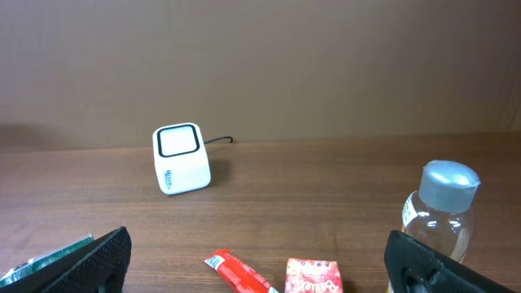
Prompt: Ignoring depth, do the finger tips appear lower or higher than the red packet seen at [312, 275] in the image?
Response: The finger tips are higher in the image.

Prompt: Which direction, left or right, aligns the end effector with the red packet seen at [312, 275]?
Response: Hmm, right.

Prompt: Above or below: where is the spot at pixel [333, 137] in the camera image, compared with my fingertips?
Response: In the camera image, the spot at pixel [333, 137] is above the fingertips.

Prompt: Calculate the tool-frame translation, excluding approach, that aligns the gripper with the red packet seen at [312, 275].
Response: You'd move 54 mm to the right and 159 mm down.

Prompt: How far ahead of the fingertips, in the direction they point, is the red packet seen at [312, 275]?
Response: Close to 116 mm.

